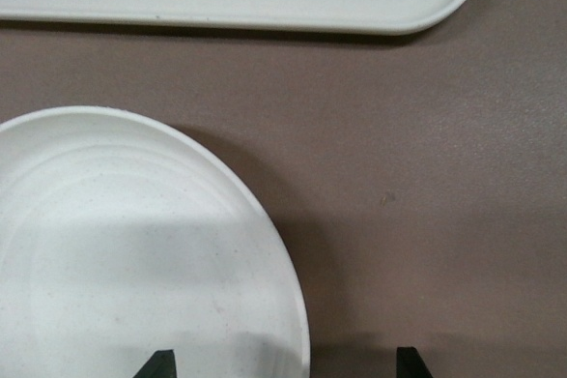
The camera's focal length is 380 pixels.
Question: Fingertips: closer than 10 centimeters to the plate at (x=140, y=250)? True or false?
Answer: true

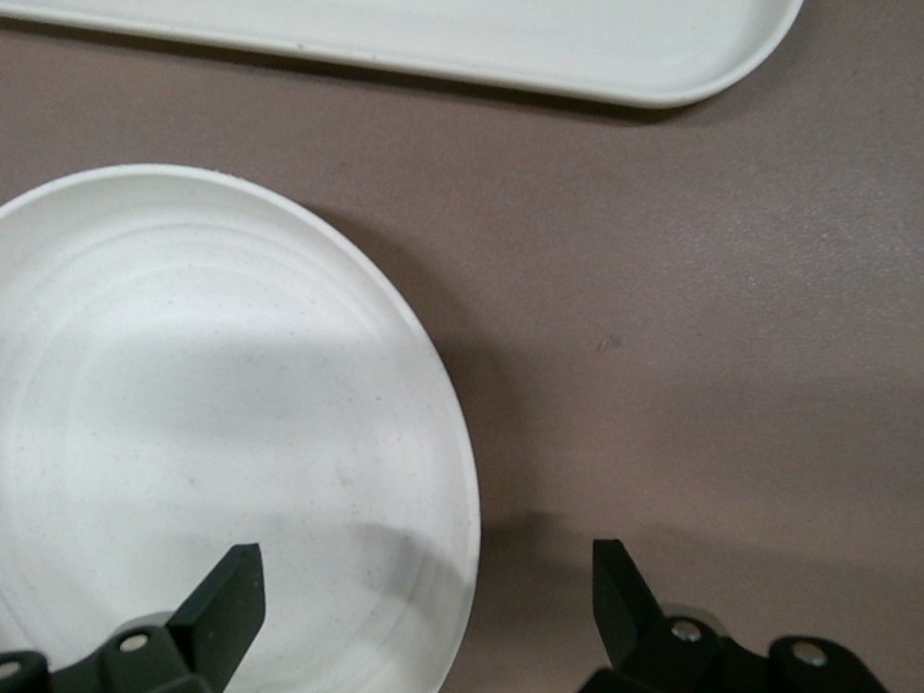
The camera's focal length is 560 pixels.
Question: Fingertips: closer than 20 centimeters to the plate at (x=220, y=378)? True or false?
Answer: true

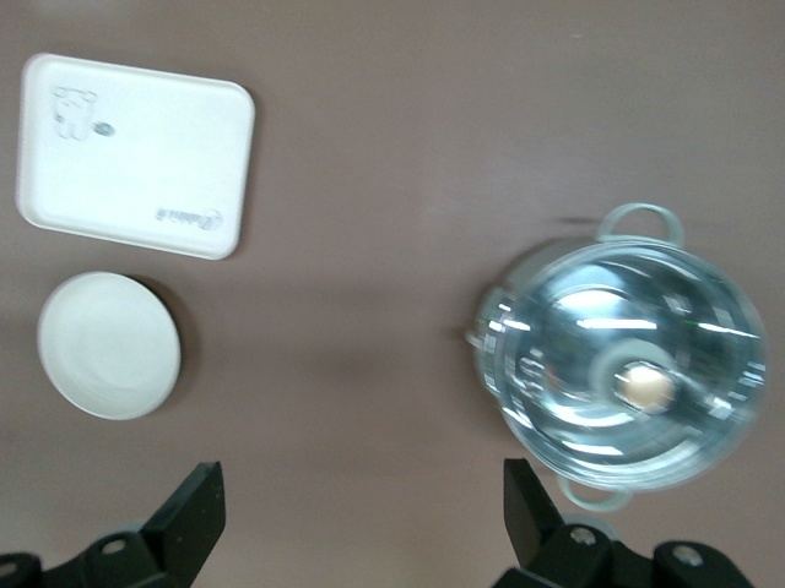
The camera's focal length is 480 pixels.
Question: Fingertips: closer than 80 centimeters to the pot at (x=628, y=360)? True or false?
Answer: true

